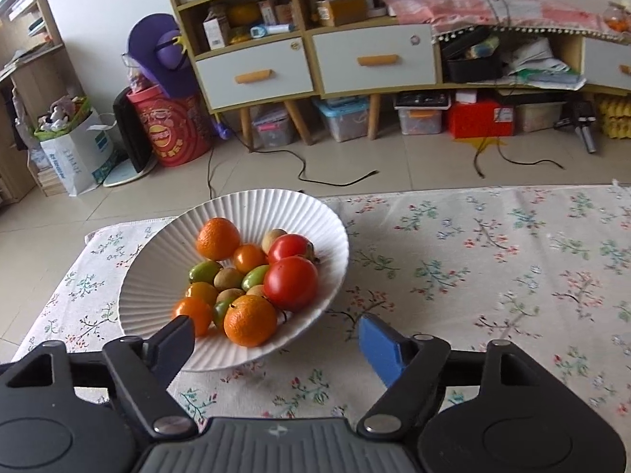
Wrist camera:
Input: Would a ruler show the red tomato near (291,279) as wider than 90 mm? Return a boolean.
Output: false
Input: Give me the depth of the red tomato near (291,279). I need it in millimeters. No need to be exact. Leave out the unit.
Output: 243
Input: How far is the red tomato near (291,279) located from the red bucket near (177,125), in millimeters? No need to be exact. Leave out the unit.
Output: 1196
